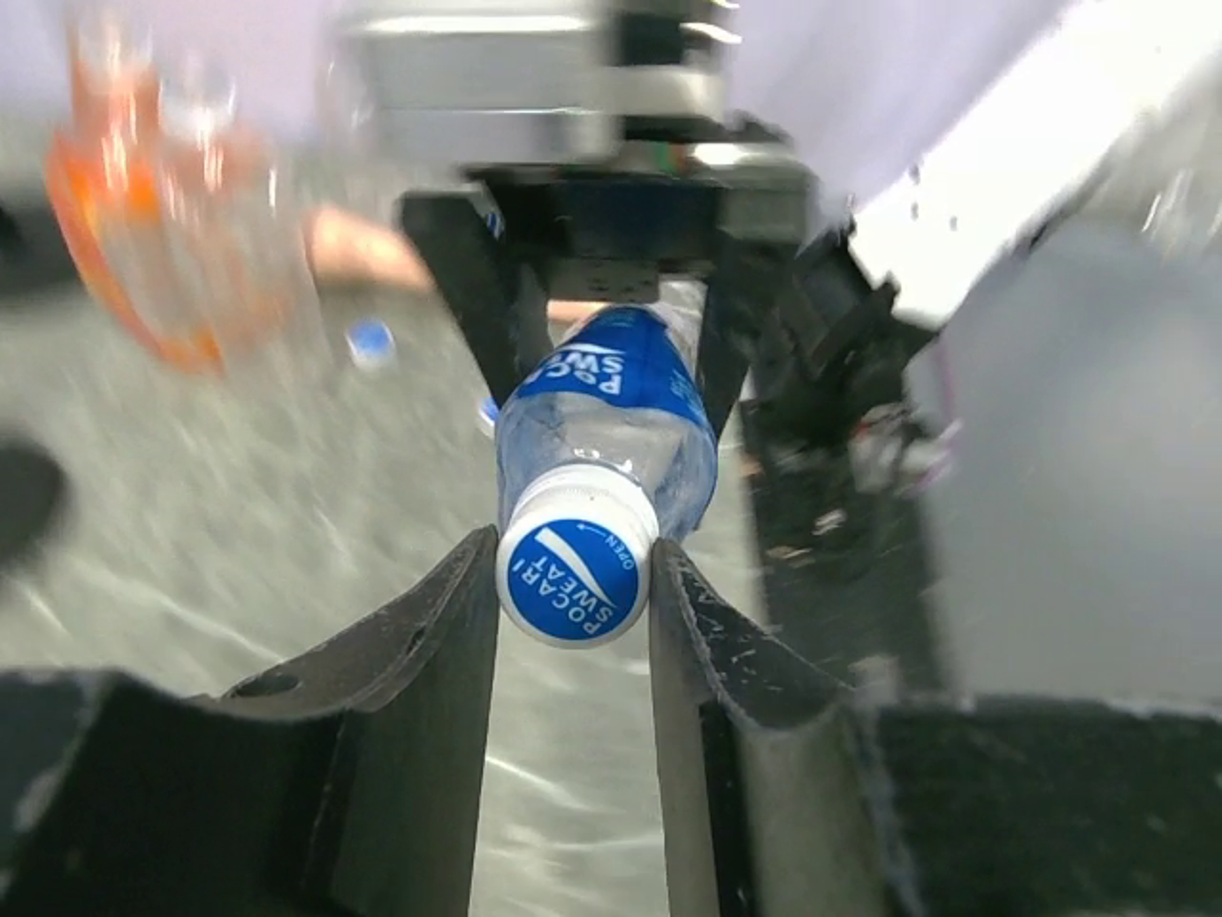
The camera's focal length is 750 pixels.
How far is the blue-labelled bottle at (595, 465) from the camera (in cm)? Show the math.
True size ~ 5.2 cm
Opposite edges: (499, 465), (716, 465)
Apparent size = 716 - 499 = 217 px
Distance = focal length * true size / apparent size = 750 * 5.2 / 217 = 18.0 cm
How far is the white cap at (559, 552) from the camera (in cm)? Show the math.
True size ~ 2.7 cm
Opposite edges: (501, 543), (648, 566)
Apparent size = sqrt((648 - 501)**2 + (566 - 543)**2) = 149 px
Distance = focal length * true size / apparent size = 750 * 2.7 / 149 = 13.6 cm
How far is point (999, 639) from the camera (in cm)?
46.6
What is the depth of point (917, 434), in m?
0.545
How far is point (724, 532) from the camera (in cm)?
48.1
